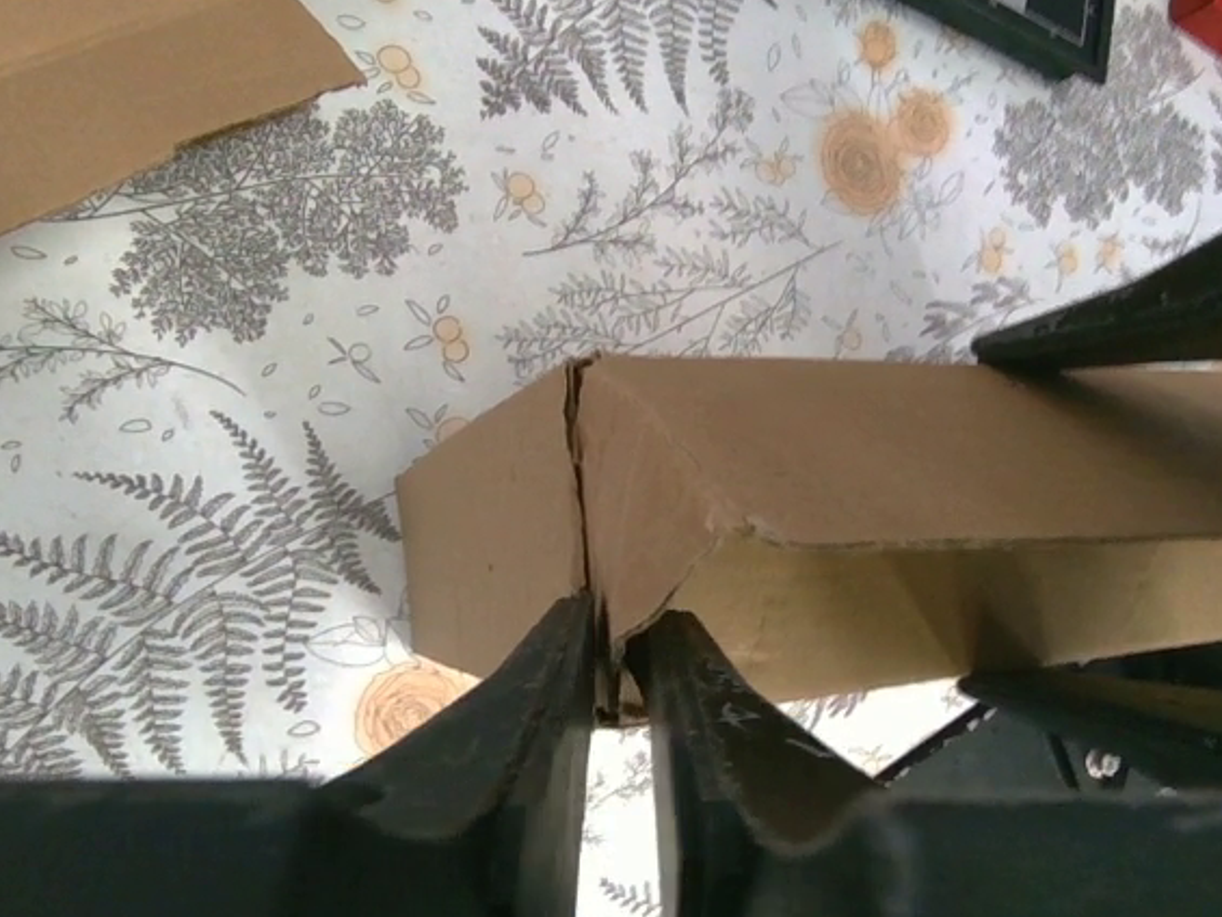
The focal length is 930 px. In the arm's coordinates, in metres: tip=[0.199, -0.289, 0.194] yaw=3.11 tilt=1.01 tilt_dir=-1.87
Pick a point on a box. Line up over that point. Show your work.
Box: at (909, 520)
Spot straight below the gripper: (496, 617)
Error right in the picture ≈ 0.024 m
Error up in the picture ≈ 0.016 m
Picture right, in the arm's axes = (cos(yaw), sin(yaw)) = (cos(3.11), sin(3.11)) = (-1.000, 0.032)
Picture up, in the arm's axes = (-sin(yaw), cos(yaw)) = (-0.032, -1.000)
Move = error right × picture right + error up × picture up = 0.024 × (-1.000, 0.032) + 0.016 × (-0.032, -1.000) = (-0.025, -0.015) m
Target = tip + move = (0.199, -0.289) + (-0.025, -0.015) = (0.174, -0.304) m
Distance to move = √((-0.025)² + (-0.015)²) = 0.029 m
Lined up already (within 0.02 m)? 0.029 ≥ 0.02, so no
